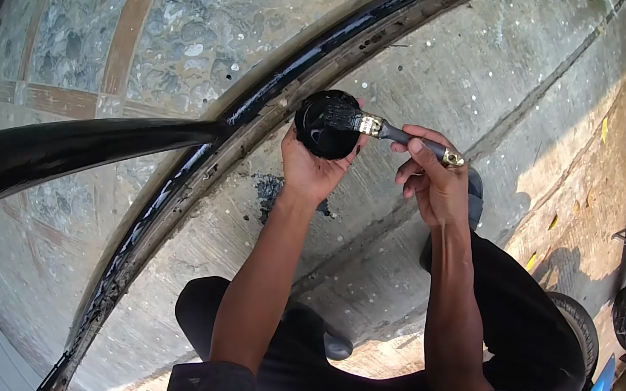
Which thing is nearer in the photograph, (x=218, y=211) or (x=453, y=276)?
(x=453, y=276)

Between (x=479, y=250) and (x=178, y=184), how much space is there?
2.030ft

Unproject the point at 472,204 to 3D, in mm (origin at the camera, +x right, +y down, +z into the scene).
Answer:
(354, 18, 509)

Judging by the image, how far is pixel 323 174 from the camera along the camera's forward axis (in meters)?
0.352

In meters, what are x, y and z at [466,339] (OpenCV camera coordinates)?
(0.196, 0.185, 0.259)

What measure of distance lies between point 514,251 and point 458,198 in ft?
2.009

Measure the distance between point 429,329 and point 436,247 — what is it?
0.118 metres

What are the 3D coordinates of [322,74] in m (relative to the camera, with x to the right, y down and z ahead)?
(0.017, -0.268, 0.536)

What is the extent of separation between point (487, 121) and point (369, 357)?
2.582 ft

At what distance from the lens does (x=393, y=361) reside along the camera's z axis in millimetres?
761

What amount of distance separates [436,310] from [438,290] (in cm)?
2.8

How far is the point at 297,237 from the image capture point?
1.108 ft

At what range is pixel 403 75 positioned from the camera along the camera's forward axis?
453mm

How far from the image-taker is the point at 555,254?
64.7 cm

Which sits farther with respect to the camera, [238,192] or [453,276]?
[238,192]

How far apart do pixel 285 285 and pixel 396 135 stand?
0.232 metres

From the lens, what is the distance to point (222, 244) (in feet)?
1.815

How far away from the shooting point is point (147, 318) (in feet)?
2.067

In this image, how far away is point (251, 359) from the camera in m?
0.265

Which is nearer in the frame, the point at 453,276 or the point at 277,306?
the point at 453,276

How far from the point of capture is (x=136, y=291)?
0.587m
